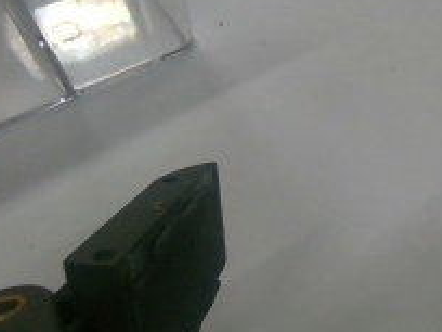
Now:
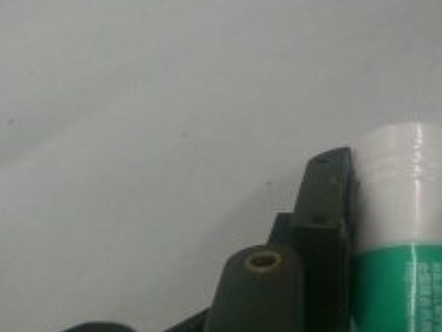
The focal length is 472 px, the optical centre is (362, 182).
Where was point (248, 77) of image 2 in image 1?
[434, 35]
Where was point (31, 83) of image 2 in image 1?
[272, 18]
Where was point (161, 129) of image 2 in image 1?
[375, 63]
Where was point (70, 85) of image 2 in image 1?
[301, 23]
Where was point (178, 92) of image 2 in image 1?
[384, 39]
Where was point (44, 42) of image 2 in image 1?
out of view
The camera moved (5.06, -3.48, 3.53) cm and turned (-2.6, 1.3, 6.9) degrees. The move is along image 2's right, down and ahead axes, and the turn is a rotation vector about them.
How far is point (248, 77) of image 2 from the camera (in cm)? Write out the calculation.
Match in image 1: (434, 35)
Lens distortion: small
Corrected for the turn = (434, 35) rotated by (2.6, -1.3, -6.9) degrees = (404, 5)
Disparity in x = 404 - 248 = 156 px
Pixels from centre = 404 - 362 = 42 px
Depth = (focal length · move right - pixels from centre · move ahead) / disparity = (472 · 5.06 - 42 · 3.53) / 156 = (2388.32 - 148.26) / 156 = 2240.06 / 156 = 14.4 cm
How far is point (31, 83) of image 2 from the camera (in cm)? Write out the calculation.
Match in image 1: (272, 18)
Lens distortion: small
Corrected for the turn = (272, 18) rotated by (2.6, -1.3, -6.9) degrees = (238, 6)
Disparity in x = 238 - 31 = 207 px
Pixels from centre = 238 - 362 = -124 px
Depth = (focal length · move right - pixels from centre · move ahead) / disparity = (472 · 5.06 - (-124) · 3.53) / 207 = (2388.32 - (-437.72)) / 207 = 2826.04 / 207 = 13.7 cm
